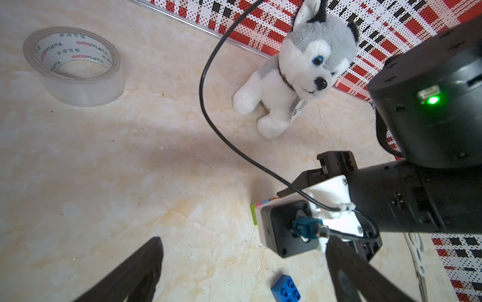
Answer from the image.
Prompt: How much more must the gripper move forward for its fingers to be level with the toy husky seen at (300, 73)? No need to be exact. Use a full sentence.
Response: In the gripper's forward direction, the gap from the tips to the toy husky seen at (300, 73) measures 22 centimeters.

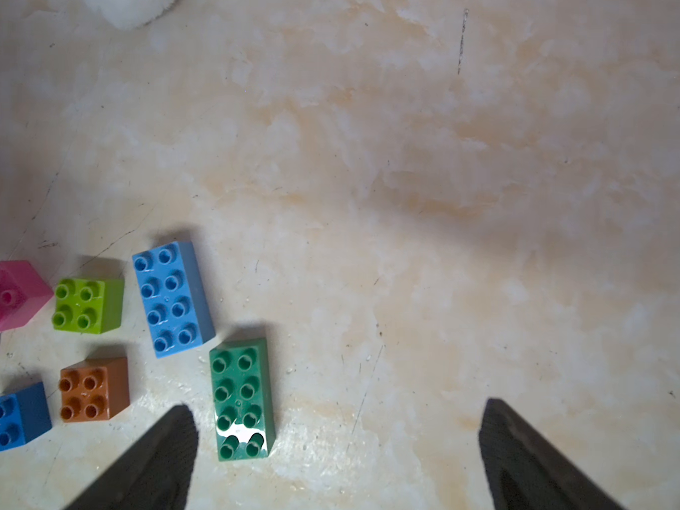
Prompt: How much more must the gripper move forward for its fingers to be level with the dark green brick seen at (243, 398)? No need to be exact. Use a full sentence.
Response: In the gripper's forward direction, the gap from the tips to the dark green brick seen at (243, 398) measures 8 centimeters.

